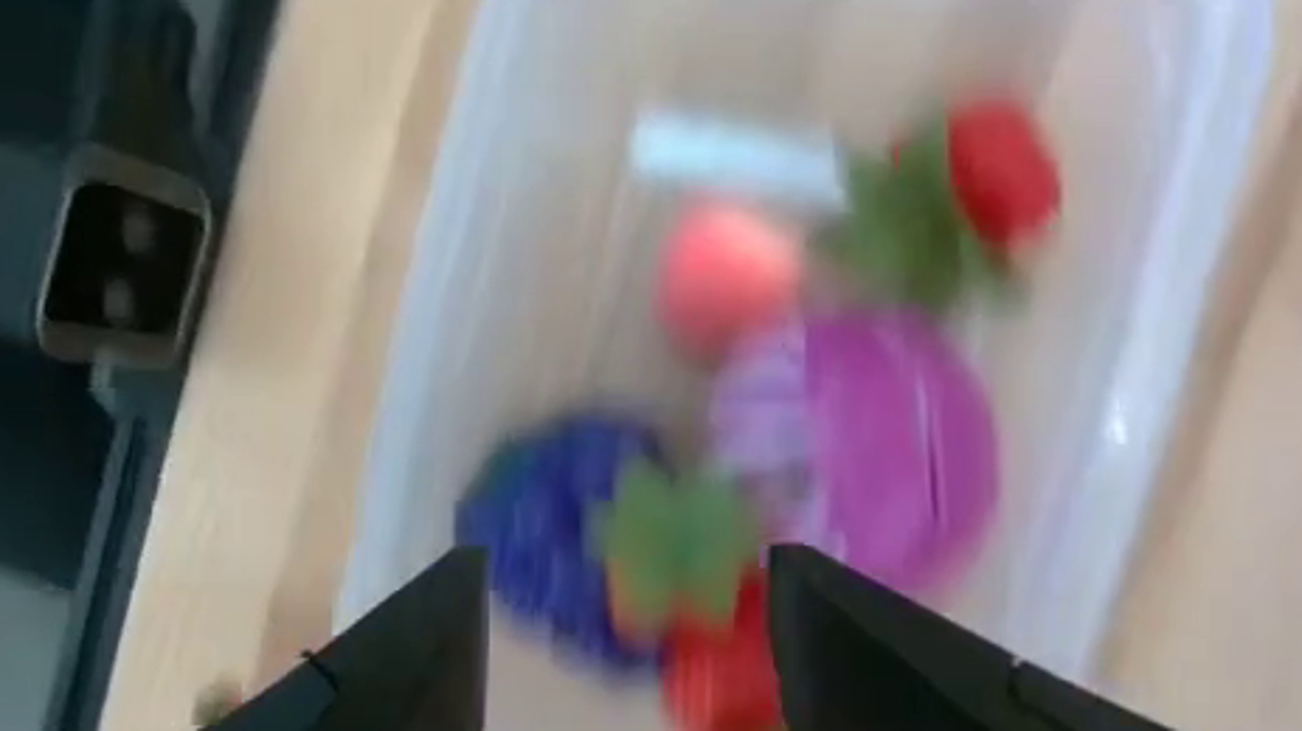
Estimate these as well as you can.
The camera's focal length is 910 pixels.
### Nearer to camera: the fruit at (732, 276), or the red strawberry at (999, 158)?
The red strawberry is closer.

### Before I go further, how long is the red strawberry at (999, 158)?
1 inch end to end.

